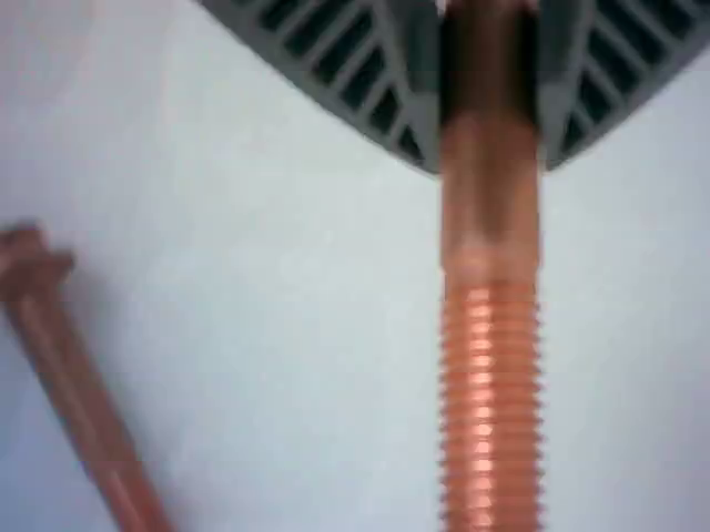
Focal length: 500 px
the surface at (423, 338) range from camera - 227 millimetres.
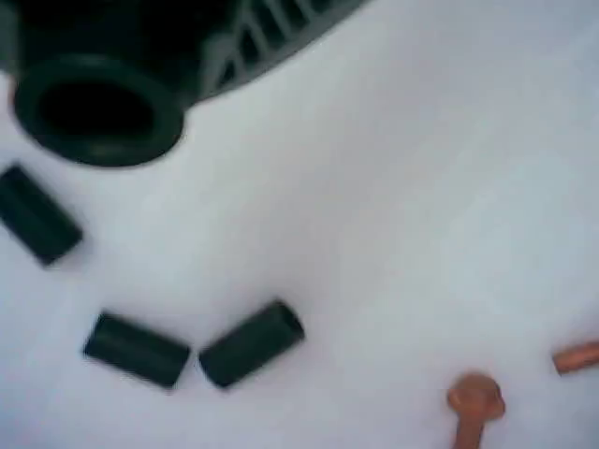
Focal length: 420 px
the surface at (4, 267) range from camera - 268 millimetres.
